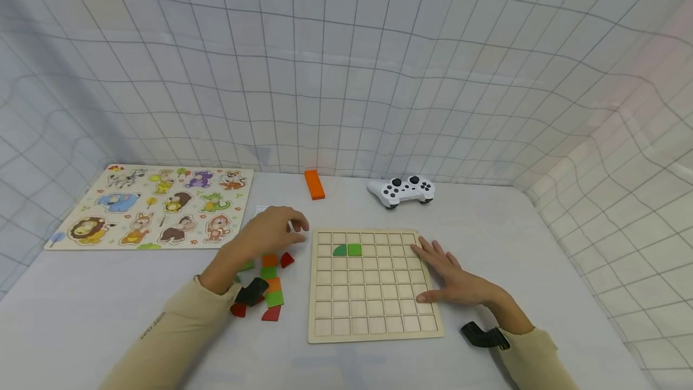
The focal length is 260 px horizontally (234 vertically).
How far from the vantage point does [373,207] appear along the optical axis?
593 mm

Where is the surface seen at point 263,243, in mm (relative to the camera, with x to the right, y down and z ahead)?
(-132, 74, 362)

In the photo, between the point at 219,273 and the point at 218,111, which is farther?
the point at 218,111

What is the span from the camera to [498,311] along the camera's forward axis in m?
0.403

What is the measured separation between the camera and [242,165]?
59.4cm

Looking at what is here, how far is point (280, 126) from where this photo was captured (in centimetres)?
52.3

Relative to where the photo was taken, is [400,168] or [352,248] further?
[400,168]

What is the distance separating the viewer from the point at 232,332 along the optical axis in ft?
1.294

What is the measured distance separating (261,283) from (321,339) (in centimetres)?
13.2

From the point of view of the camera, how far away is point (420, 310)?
44.9 centimetres

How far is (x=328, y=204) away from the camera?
1.900ft

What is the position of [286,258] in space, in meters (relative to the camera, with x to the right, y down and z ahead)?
(-0.131, 0.128, 0.477)

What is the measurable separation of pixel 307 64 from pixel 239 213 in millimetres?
334

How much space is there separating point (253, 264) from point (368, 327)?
0.229 meters

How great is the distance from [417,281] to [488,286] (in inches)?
4.78

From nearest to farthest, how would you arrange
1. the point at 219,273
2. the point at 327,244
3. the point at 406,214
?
the point at 219,273, the point at 327,244, the point at 406,214

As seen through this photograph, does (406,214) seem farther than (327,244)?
Yes

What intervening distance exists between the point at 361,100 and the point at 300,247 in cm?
33.1

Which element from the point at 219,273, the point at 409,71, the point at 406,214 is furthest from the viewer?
the point at 406,214

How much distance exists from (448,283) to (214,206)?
0.480 m

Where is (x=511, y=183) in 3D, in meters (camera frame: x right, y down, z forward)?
(0.421, -0.035, 0.707)

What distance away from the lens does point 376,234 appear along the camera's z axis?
54.2 cm

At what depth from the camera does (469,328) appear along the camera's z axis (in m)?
0.423
